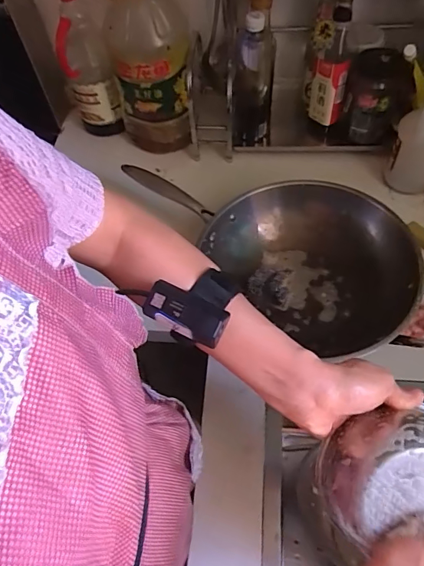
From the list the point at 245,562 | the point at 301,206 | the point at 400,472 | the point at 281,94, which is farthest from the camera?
the point at 281,94

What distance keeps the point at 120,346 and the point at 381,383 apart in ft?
0.740

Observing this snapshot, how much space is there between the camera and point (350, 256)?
0.706 metres

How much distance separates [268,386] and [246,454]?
10.11 inches

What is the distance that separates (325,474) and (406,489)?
78mm

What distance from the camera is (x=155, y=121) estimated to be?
2.756 feet

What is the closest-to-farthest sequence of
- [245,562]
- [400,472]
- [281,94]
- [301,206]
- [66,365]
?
[66,365] → [400,472] → [245,562] → [301,206] → [281,94]

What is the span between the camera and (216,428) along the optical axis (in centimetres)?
60.3

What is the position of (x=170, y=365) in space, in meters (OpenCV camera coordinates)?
(-0.072, 0.141, 0.739)

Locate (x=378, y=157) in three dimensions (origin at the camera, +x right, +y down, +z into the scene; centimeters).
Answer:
(32.8, -24.7, 84.7)

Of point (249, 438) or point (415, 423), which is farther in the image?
point (249, 438)

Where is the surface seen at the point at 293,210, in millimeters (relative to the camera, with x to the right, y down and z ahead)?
(136, -121, 718)

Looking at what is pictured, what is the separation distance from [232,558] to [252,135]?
0.719m

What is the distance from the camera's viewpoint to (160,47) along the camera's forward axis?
73.3cm

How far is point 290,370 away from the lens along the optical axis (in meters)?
0.373

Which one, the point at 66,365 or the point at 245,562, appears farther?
the point at 245,562

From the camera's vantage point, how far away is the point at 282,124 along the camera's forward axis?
973 mm

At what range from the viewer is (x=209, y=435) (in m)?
0.602

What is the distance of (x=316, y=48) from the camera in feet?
2.613

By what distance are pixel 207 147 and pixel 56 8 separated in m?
0.379

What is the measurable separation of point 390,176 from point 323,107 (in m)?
0.186

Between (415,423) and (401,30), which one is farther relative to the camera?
(401,30)

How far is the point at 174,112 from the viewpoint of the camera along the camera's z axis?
834 mm
